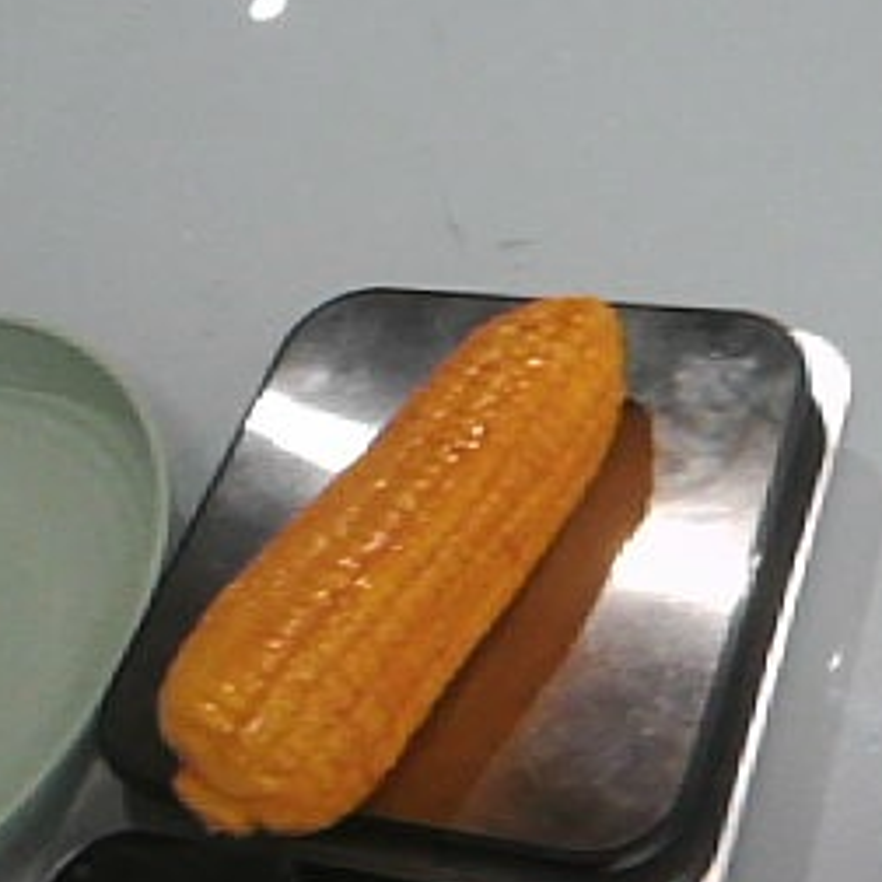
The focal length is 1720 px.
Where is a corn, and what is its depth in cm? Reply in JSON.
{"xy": [316, 663], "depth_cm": 32.5}
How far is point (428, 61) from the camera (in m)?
0.562
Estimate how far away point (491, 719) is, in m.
0.356
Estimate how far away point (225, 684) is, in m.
0.324
